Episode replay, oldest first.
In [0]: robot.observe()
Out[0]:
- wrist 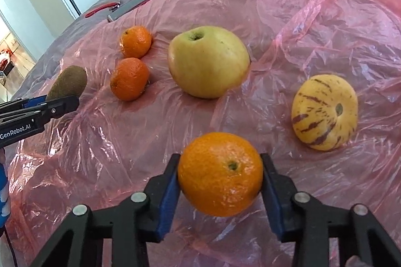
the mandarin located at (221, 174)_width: 0.043 metres.
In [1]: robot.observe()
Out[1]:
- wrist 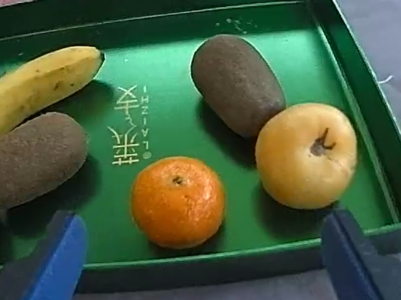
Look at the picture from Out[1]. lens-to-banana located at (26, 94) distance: 0.263 metres.
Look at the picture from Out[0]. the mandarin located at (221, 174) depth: 0.092 metres.
